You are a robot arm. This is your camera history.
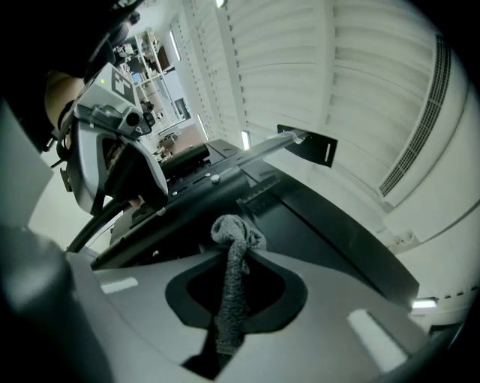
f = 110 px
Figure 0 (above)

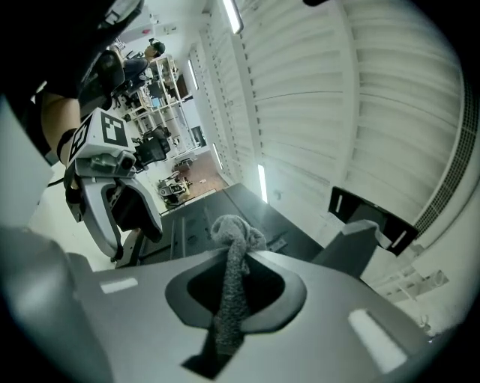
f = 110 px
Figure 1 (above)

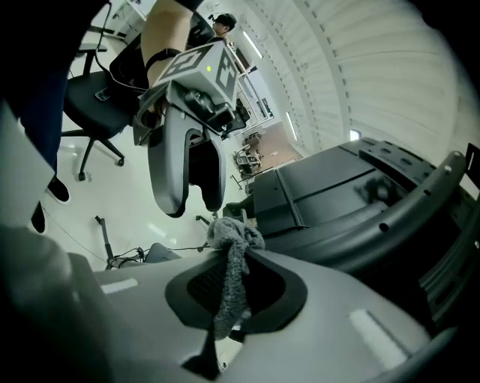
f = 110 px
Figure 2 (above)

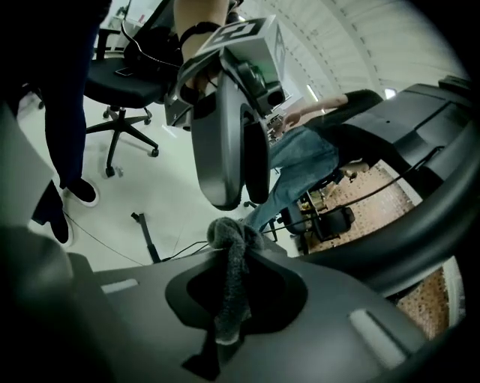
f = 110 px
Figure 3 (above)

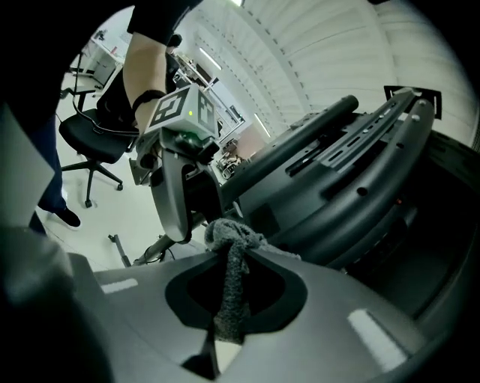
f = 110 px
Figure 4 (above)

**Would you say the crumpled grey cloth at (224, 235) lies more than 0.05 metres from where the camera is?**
yes

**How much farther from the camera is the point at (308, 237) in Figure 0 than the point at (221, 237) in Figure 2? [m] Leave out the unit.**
0.11

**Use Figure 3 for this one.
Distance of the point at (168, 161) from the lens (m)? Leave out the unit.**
0.82

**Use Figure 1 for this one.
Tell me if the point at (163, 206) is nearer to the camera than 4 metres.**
yes

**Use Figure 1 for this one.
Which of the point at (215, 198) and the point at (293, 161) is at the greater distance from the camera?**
point at (293, 161)

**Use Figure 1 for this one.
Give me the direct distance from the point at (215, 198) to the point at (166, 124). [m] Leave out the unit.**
4.82

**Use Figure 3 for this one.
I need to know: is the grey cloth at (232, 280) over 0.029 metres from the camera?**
yes

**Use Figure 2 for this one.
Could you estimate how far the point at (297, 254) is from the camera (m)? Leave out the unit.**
0.18

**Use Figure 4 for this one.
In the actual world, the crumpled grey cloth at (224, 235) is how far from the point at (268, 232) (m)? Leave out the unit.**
0.17

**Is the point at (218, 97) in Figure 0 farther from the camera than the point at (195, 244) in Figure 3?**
yes

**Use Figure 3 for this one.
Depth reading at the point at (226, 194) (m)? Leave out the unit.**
0.06

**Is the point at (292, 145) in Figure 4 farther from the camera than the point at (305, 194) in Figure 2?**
no

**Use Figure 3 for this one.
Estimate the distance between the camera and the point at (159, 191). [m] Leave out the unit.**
0.68

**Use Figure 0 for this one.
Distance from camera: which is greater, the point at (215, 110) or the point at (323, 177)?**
point at (215, 110)

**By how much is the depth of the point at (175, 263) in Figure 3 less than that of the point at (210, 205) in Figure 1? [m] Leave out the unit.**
0.47

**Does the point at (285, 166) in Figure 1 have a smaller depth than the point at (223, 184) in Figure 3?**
no

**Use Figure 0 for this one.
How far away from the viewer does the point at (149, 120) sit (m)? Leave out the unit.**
1.75

